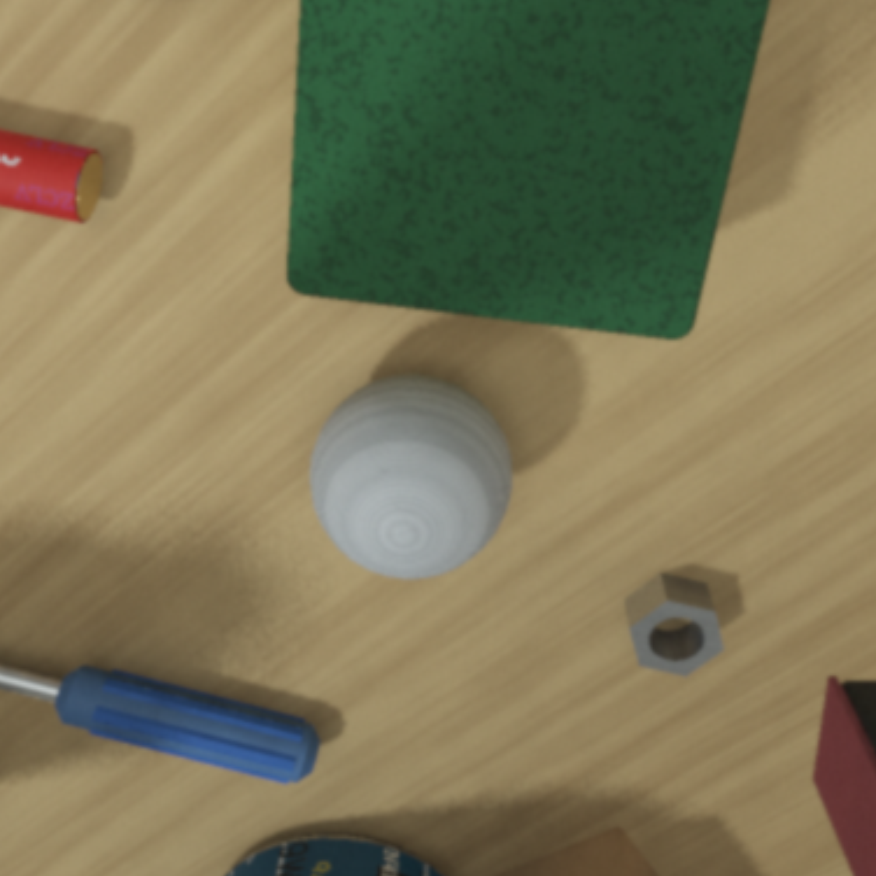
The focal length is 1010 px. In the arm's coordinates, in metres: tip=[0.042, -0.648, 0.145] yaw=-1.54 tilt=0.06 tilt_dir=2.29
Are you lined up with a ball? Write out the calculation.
Ball: pixel (411, 476)
Spot straight below the gripper: (411, 444)
Gap right in the image ~ 0.000 m
Gap up in the image ~ -0.004 m
Image right, in the arm's axes = (cos(yaw), sin(yaw)) = (cos(-1.54), sin(-1.54)) = (0.031, -1.000)
Image up, in the arm's axes = (-sin(yaw), cos(yaw)) = (1.000, 0.031)
Move = gap right * image right + gap up * image up = 0.000 * (0.031, -1.000) + (-0.004) * (1.000, 0.031) = (-0.004, 0.000) m
New position = tip + move = (0.042, -0.648) + (-0.004, 0.000) = (0.038, -0.648) m
Distance to move = sqrt((-0.004)**2 + 0.000**2) = 0.004 m
Lined up (within 0.02 m)? 0.004 < 0.02, so yes
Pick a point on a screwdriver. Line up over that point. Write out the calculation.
Screwdriver: pixel (131, 709)
Spot straight below the gripper: (411, 444)
Gap right in the image ~ -0.072 m
Gap up in the image ~ -0.085 m
Image right, in the arm's axes = (cos(yaw), sin(yaw)) = (cos(-1.54), sin(-1.54)) = (0.031, -1.000)
Image up, in the arm's axes = (-sin(yaw), cos(yaw)) = (1.000, 0.031)
Move = gap right * image right + gap up * image up = -0.072 * (0.031, -1.000) + (-0.085) * (1.000, 0.031) = (-0.087, 0.069) m
New position = tip + move = (0.042, -0.648) + (-0.087, 0.069) = (-0.045, -0.579) m
Distance to move = sqrt((-0.087)**2 + 0.069**2) = 0.111 m
Lined up before moving (within 0.02 m)? 0.111 >= 0.02, so no
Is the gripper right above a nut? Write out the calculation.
Nut: pixel (674, 641)
Spot straight below the gripper: (411, 444)
Gap right in the image ~ 0.056 m
Gap up in the image ~ -0.070 m
Image right, in the arm's axes = (cos(yaw), sin(yaw)) = (cos(-1.54), sin(-1.54)) = (0.031, -1.000)
Image up, in the arm's axes = (-sin(yaw), cos(yaw)) = (1.000, 0.031)
Move = gap right * image right + gap up * image up = 0.056 * (0.031, -1.000) + (-0.070) * (1.000, 0.031) = (-0.068, -0.058) m
New position = tip + move = (0.042, -0.648) + (-0.068, -0.058) = (-0.026, -0.706) m
Distance to move = sqrt((-0.068)**2 + (-0.058)**2) = 0.089 m
Lined up (within 0.02 m)? 0.089 >= 0.02, so no
